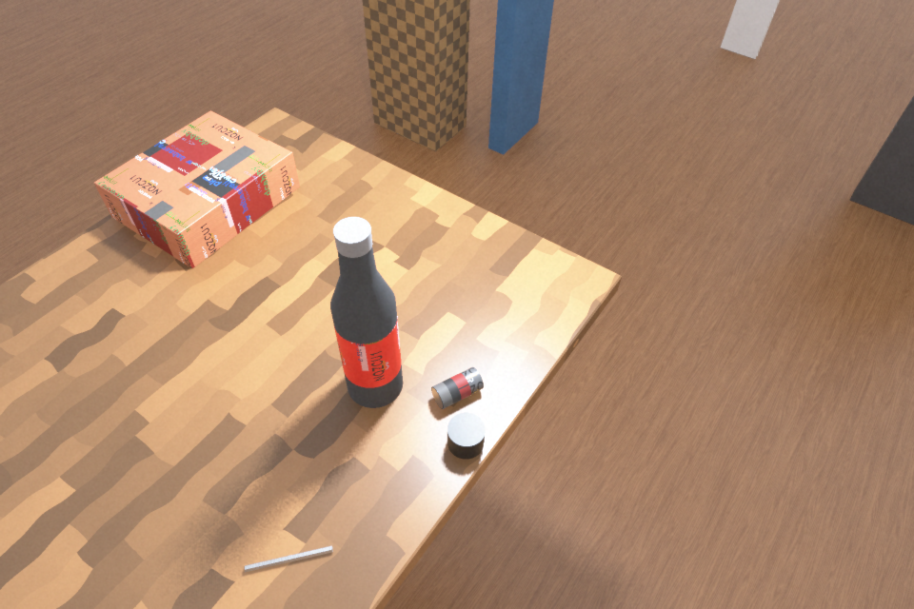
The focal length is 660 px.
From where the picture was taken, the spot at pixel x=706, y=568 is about 1.462 m away.
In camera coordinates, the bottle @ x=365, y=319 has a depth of 0.581 m.
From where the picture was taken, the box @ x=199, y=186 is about 0.819 m away.
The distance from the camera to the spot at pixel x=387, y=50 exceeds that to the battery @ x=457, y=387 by 1.512 m.
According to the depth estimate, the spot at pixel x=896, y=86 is 2.698 m from the camera.
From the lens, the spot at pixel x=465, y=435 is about 0.643 m away.
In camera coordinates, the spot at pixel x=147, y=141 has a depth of 2.394 m.
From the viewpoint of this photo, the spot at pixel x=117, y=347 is 0.737 m away.
